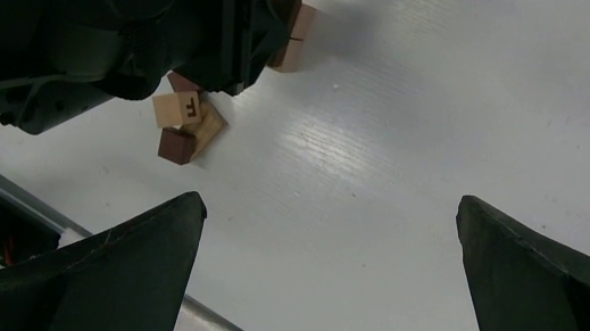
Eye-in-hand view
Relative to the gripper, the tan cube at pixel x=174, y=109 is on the left.
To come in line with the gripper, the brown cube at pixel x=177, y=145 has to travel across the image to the right.
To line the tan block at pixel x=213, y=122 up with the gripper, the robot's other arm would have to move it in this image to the right.
